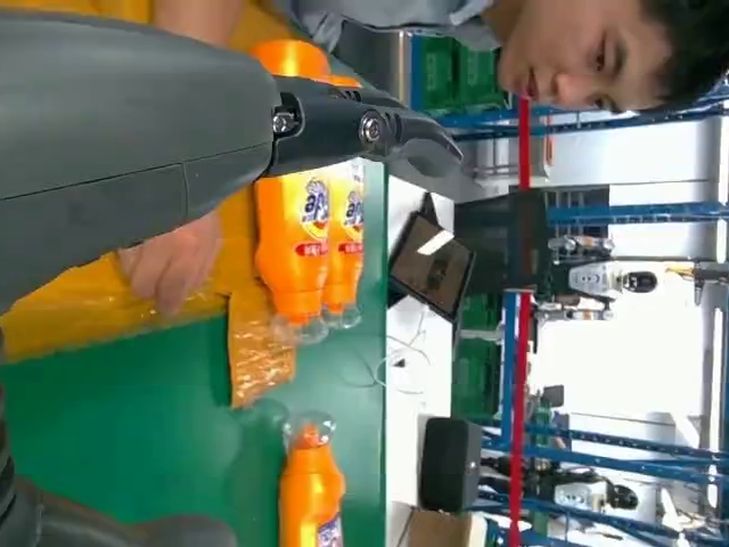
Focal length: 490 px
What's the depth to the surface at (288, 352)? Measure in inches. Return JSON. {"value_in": 23}
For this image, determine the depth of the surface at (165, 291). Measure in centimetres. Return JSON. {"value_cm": 37}
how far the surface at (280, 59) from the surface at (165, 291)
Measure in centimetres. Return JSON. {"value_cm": 25}
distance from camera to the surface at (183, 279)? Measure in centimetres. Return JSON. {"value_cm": 38}
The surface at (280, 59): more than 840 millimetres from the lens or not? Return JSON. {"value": false}
